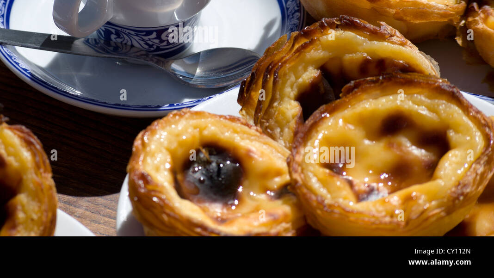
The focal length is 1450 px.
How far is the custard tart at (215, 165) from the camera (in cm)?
52.6
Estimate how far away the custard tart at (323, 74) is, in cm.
55.4
